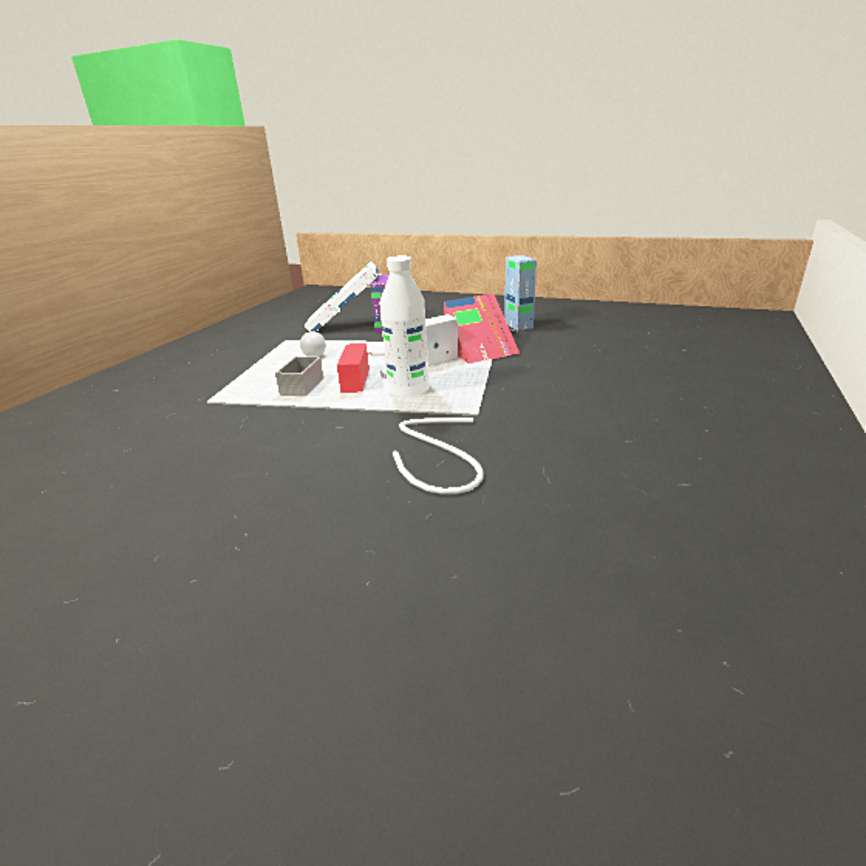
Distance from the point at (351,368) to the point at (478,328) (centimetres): 23.6
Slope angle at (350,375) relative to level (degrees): 90
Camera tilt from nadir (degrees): 61
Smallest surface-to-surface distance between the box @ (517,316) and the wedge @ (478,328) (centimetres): 6.3
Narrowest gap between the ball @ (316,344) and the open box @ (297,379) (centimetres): 6.5
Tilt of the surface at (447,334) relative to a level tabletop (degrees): 90
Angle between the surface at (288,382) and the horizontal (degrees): 90
